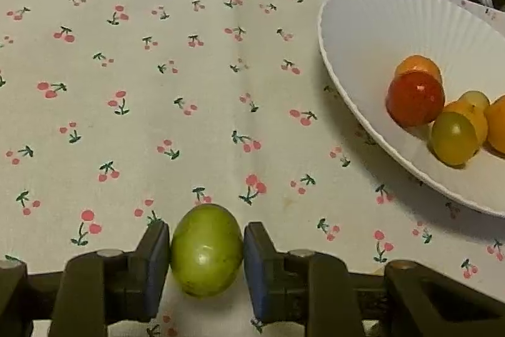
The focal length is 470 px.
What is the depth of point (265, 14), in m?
0.346
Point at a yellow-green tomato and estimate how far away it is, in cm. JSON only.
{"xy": [454, 140], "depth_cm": 24.6}
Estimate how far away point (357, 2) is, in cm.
31.9
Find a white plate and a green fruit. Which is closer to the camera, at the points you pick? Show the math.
White plate: pixel (370, 25), depth: about 31.8 cm
Green fruit: pixel (207, 234), depth: about 15.1 cm
Compare the depths: 15.1 < 31.8
Answer: green fruit
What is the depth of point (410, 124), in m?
0.265
